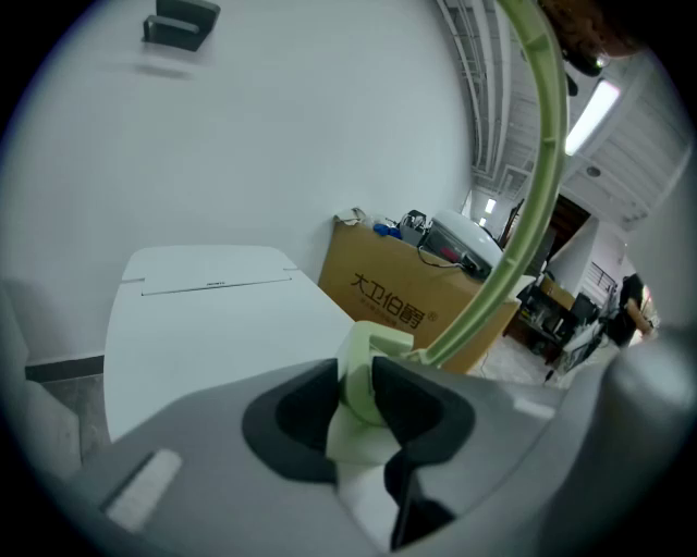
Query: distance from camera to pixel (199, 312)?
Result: From where the picture was taken, pixel (199, 312) is about 200 millimetres away.
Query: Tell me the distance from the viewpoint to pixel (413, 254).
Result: In this image, the depth of pixel (413, 254) is roughly 567 millimetres.
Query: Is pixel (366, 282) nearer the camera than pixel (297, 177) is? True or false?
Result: False
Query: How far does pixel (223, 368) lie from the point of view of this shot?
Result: Measured from the camera, pixel (223, 368) is 157 millimetres away.
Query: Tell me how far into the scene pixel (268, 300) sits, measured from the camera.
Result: Measured from the camera, pixel (268, 300) is 294 millimetres away.
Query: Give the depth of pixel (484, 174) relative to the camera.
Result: The camera sees pixel (484, 174) at a depth of 2589 millimetres.
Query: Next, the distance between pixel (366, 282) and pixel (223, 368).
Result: Measured in 3D, the distance from pixel (366, 282) to pixel (223, 368) is 595 millimetres.
